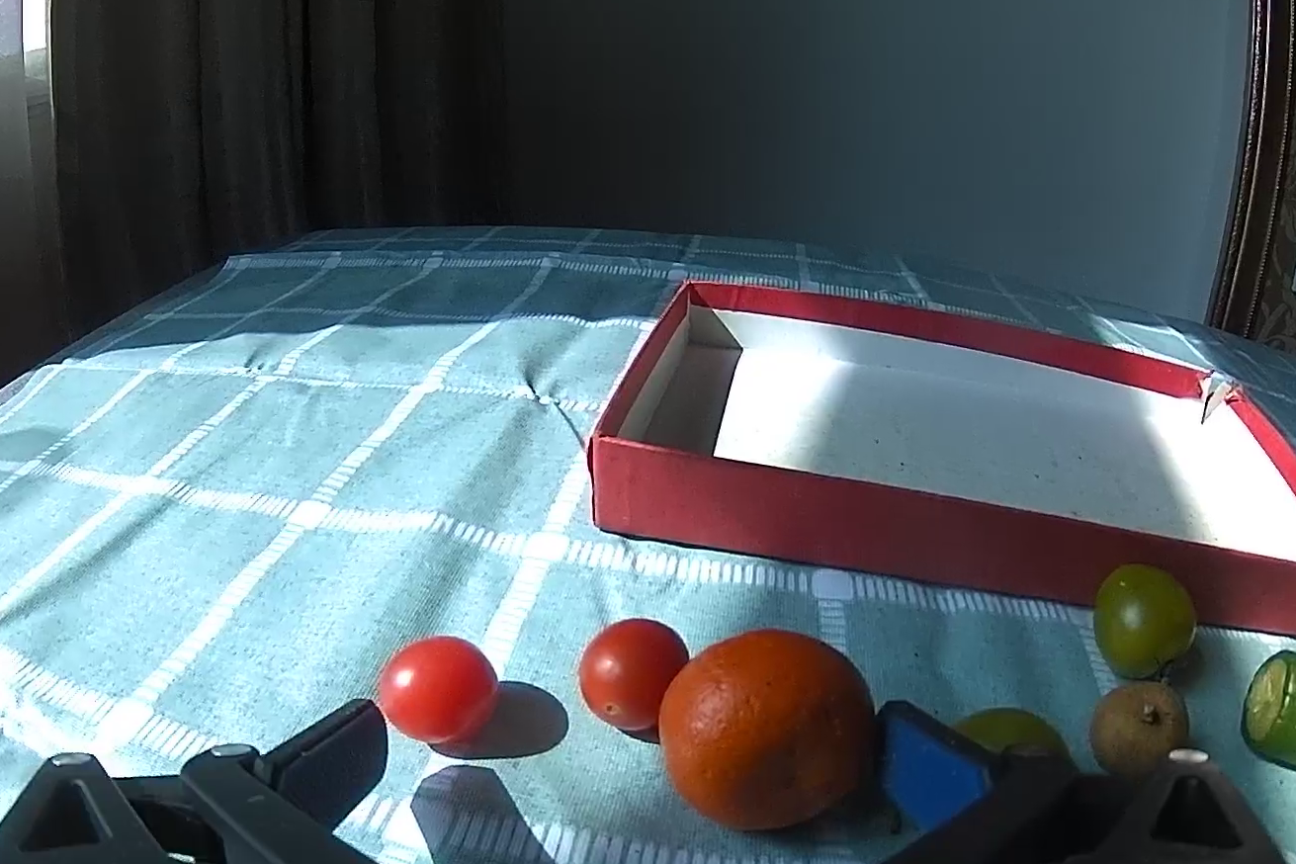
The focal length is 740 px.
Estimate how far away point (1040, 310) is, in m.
0.512
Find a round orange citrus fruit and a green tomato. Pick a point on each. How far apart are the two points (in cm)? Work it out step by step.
Round orange citrus fruit: at (768, 719), depth ≈ 13.2 cm
Green tomato: at (1142, 607), depth ≈ 17.7 cm
Gap across the image ≈ 12.4 cm
Depth gap = 17.7 − 13.2 = 4.5 cm
Total distance = √(gap across the image² + depth gap²) = √(12.4² + 4.5²) = 13.2 cm
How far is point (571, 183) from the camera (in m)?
1.221
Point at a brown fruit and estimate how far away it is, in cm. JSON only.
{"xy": [1142, 719], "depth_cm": 14.6}
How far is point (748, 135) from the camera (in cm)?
106.3
